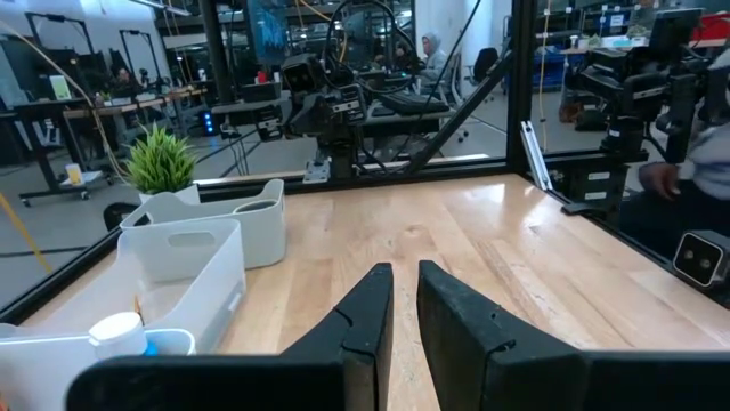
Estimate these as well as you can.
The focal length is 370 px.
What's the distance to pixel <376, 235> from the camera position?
Looks like 54.3 cm.
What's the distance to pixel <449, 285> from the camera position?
Looks like 8.7 cm.
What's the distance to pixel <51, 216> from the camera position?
Looks like 311.7 cm.
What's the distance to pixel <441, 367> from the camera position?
Looks like 8.3 cm.
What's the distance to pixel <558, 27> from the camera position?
Looks like 451.9 cm.
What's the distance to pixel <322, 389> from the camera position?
Looks like 3.5 cm.
